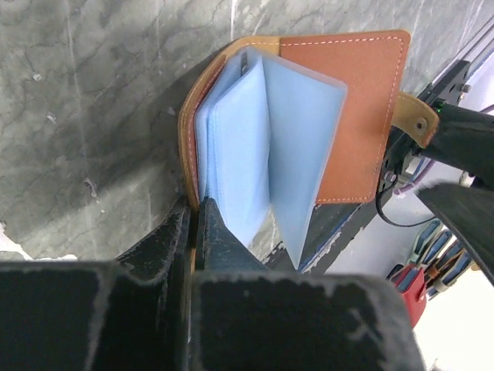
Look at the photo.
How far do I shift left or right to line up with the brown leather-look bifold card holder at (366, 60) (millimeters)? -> right by 70 millimeters
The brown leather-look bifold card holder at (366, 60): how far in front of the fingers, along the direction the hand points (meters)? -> 0.059 meters
